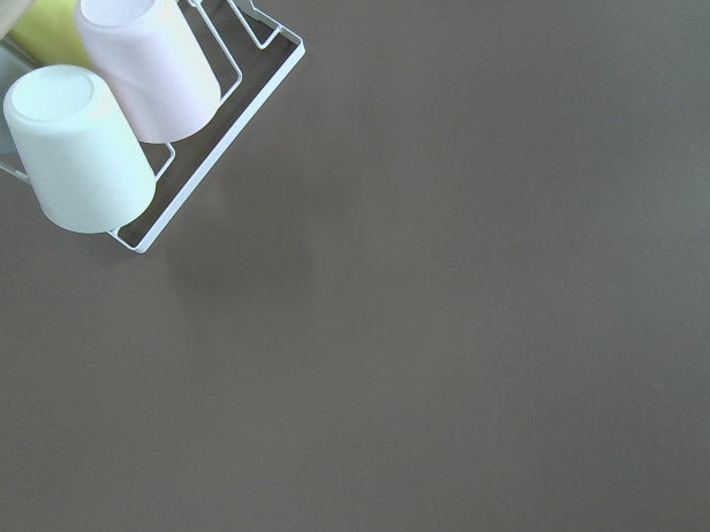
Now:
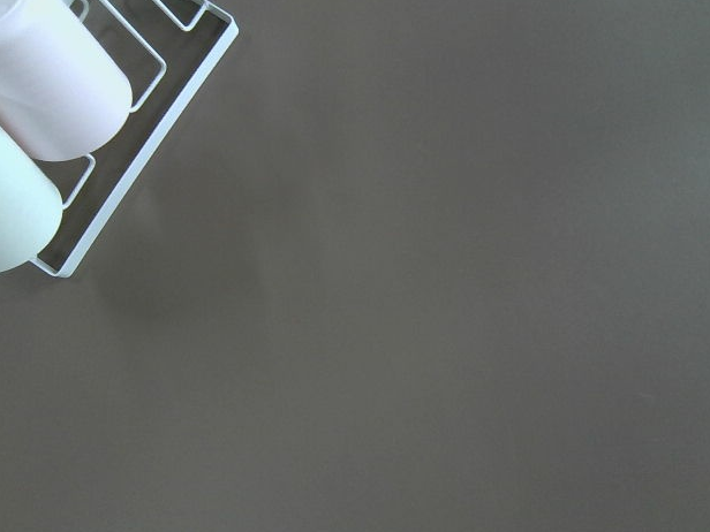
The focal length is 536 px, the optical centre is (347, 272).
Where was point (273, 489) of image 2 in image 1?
[257, 493]
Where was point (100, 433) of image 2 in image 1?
[93, 441]
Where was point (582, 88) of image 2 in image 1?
[543, 117]
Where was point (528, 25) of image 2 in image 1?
[493, 61]
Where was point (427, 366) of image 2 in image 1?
[401, 375]
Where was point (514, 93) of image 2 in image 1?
[481, 122]
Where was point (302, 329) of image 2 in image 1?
[285, 341]
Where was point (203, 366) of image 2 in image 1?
[191, 377]
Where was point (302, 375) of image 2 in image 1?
[285, 384]
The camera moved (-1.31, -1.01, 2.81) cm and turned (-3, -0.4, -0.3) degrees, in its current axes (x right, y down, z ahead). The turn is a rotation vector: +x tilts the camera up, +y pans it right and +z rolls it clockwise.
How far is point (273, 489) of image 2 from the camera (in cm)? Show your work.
Same point in image 1: (257, 493)
Lens distortion: small
Corrected for the turn = (257, 493) rotated by (3, 0.4, 0.3) degrees = (262, 460)
Disparity in y = 460 - 489 = -29 px
Pixels from centre = 460 - 272 = 188 px
Depth = (focal length * move down - pixels from centre * move ahead) / disparity = (536 * (-1.01) - 188 * 2.81) / (-29) = (-541.36 - 528.28) / (-29) = -1069.64 / (-29) = 36.9 cm
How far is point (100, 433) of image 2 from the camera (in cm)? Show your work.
Same point in image 1: (93, 441)
Lens distortion: small
Corrected for the turn = (93, 441) rotated by (3, 0.4, 0.3) degrees = (100, 409)
Disparity in y = 409 - 433 = -24 px
Pixels from centre = 409 - 272 = 137 px
Depth = (focal length * move down - pixels from centre * move ahead) / disparity = (536 * (-1.01) - 137 * 2.81) / (-24) = (-541.36 - 384.97) / (-24) = -926.33 / (-24) = 38.6 cm
